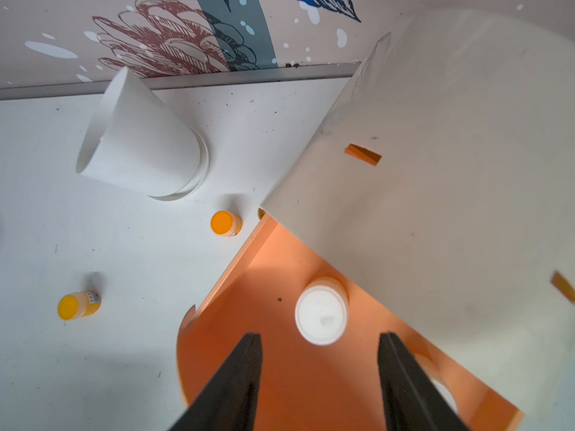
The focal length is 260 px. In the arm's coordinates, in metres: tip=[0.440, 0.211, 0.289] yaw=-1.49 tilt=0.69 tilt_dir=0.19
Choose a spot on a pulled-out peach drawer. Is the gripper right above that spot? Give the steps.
Pulled-out peach drawer: pixel (319, 384)
Going straight down, the gripper lands at: (327, 311)
Gap right in the image ~ -0.007 m
Gap up in the image ~ -0.052 m
Image right, in the arm's axes = (cos(yaw), sin(yaw)) = (cos(-1.49), sin(-1.49)) = (0.081, -0.997)
Image up, in the arm's axes = (-sin(yaw), cos(yaw)) = (0.997, 0.081)
Move = gap right * image right + gap up * image up = -0.007 * (0.081, -0.997) + (-0.052) * (0.997, 0.081) = (-0.052, 0.003) m
New position = tip + move = (0.440, 0.211) + (-0.052, 0.003) = (0.388, 0.214) m
Distance to move = sqrt((-0.052)**2 + 0.003**2) = 0.052 m
Lined up (within 0.02 m)? 0.052 >= 0.02, so no
